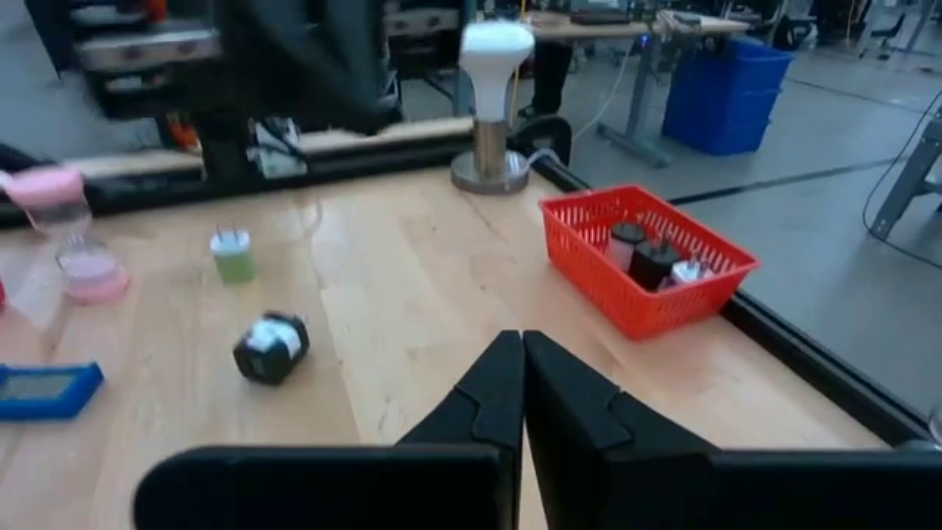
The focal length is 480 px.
Q: What's the basket @ <645, 314>'s width? A rough figure will do. Use a full sentence.
A: The basket @ <645, 314> measures 16 centimeters across.
Q: How much distance separates the camera from the basket @ <645, 314>? A rough figure will do. Use a full sentence.
A: Looking through the camera, the basket @ <645, 314> is about 34 centimeters away.
Q: What is the true 3D distance from the blue timer @ <47, 392> to the basket @ <645, 314>? A rough figure will do. Use a full sentence.
A: The real-world distance between the blue timer @ <47, 392> and the basket @ <645, 314> is approximately 39 centimeters.
Q: what depth is the blue timer @ <47, 392> at
A rough figure will do. Use a full sentence.
A: The distance from the camera to the blue timer @ <47, 392> is 29 centimeters.
